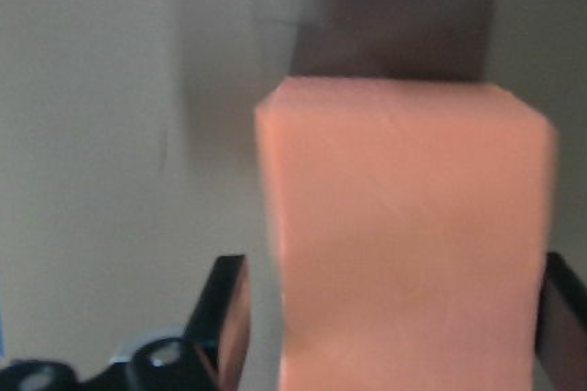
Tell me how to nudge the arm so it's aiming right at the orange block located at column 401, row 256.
right: 0.1 centimetres / up: 1.6 centimetres
